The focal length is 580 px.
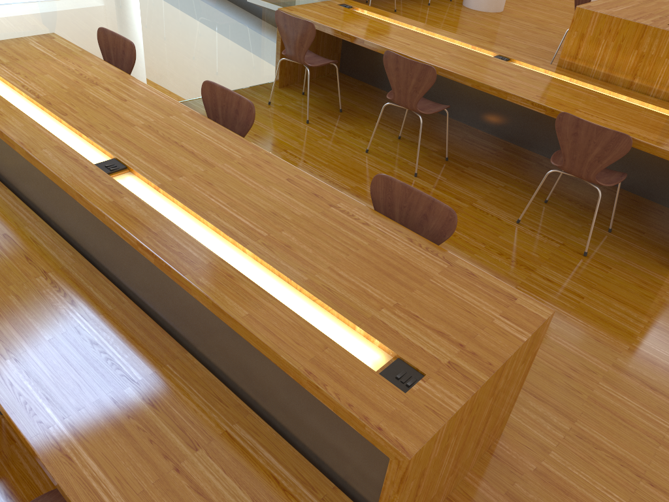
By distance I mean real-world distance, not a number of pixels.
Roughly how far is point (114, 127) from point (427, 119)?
2631mm

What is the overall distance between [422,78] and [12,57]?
2.22 meters

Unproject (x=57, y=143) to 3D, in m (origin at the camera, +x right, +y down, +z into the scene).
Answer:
(-1.11, -0.43, 2.32)

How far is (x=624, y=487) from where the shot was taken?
78.8 inches

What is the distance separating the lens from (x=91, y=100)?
8.81 feet

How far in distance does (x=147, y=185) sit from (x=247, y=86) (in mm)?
2649

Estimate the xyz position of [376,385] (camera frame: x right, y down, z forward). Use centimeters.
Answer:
(11, 34, 147)

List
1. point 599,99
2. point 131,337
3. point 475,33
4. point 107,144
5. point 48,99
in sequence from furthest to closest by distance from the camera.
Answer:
point 475,33, point 599,99, point 48,99, point 107,144, point 131,337

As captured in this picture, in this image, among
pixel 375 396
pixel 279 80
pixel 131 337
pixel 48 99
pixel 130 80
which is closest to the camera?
pixel 375 396

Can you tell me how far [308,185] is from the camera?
2250 mm

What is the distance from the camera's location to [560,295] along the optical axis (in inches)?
112

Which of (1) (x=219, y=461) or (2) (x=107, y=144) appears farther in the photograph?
(2) (x=107, y=144)

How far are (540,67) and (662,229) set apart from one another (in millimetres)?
1280

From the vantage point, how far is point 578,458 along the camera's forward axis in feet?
6.82

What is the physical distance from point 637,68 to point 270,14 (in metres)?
2.59

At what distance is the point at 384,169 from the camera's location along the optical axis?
12.2 feet

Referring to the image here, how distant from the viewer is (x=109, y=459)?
157 cm

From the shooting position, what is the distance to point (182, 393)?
1.77 meters

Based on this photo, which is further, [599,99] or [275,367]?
[599,99]

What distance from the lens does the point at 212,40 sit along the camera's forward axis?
4.18 m

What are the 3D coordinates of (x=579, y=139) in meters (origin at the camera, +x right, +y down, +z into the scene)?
(1.24, -0.56, 2.92)

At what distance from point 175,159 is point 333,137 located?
1874mm
